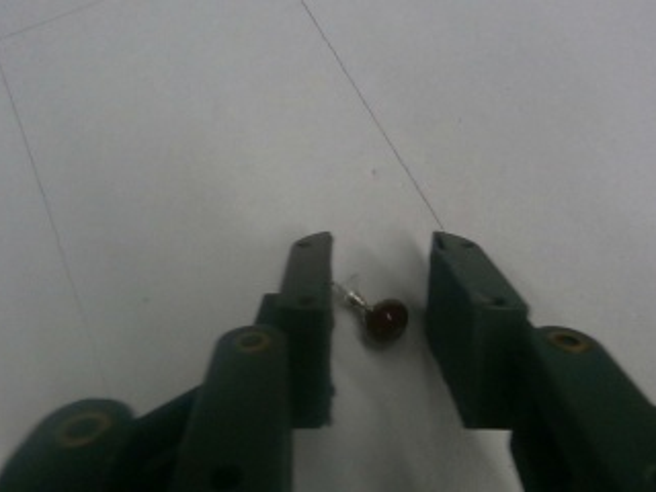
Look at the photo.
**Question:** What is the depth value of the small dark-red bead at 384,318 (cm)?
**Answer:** 10.2cm or so.

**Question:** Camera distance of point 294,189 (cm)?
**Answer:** Approximately 12.0cm.

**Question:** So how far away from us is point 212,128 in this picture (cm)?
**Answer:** It's 12.7cm away.

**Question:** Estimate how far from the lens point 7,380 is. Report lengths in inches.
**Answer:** I'd estimate 4.3in.

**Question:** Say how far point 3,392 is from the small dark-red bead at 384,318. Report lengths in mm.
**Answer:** Just about 93mm.

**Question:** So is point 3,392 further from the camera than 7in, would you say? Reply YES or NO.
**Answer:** NO

